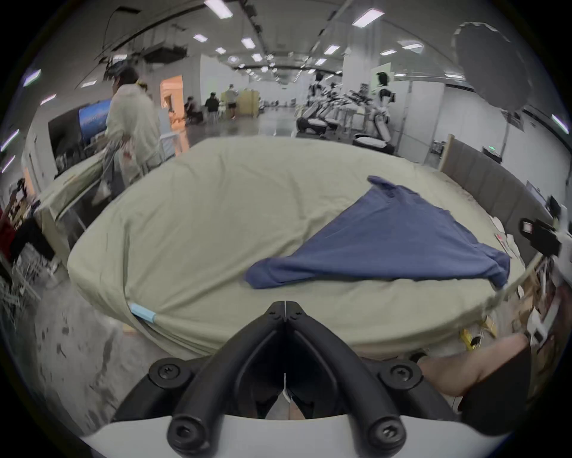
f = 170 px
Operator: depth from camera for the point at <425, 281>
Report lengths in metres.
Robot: The depth of the point at <425, 281> is 0.234 m.
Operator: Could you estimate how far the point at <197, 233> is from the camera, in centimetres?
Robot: In this image, the depth of the point at <197, 233> is roughly 29.7 cm.
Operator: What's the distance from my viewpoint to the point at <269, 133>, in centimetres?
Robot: Seen from the camera, the point at <269, 133> lies at a depth of 356.0 cm.
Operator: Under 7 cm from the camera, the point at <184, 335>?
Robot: no
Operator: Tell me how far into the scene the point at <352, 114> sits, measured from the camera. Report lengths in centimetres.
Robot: From the lens, the point at <352, 114> is about 312.5 cm away.
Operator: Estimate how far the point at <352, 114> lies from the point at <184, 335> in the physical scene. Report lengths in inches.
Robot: The actual distance between the point at <184, 335> and the point at <352, 114> is close to 172.7 in.
